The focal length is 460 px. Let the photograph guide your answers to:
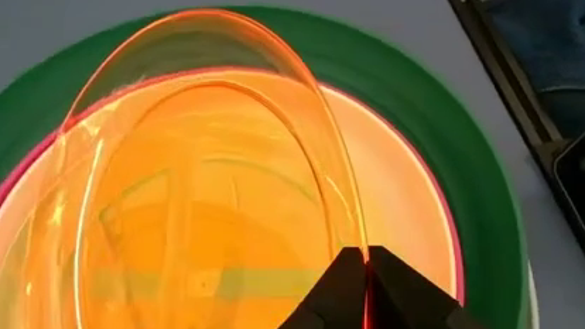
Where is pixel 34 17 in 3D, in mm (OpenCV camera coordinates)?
(-170, -97, 316)

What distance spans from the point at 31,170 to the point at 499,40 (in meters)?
0.27

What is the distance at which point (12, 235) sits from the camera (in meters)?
0.18

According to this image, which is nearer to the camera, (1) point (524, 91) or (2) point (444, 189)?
(2) point (444, 189)

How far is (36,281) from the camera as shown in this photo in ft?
0.57

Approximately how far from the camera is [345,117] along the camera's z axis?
20.4 cm

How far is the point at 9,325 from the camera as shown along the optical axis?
16.9 centimetres

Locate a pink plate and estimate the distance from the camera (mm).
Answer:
(450,259), 175 mm

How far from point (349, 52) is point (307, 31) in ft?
0.09

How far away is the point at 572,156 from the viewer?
21.3 centimetres

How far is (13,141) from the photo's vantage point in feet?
0.71

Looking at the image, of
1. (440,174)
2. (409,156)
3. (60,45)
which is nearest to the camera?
(409,156)

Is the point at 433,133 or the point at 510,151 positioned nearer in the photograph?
the point at 433,133

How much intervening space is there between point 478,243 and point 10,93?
225 millimetres

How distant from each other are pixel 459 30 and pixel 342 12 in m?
0.08

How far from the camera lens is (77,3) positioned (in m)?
0.32

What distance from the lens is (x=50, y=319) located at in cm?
16.6

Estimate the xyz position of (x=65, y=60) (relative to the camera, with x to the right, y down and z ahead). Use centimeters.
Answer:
(-11.1, -5.1, 23.3)
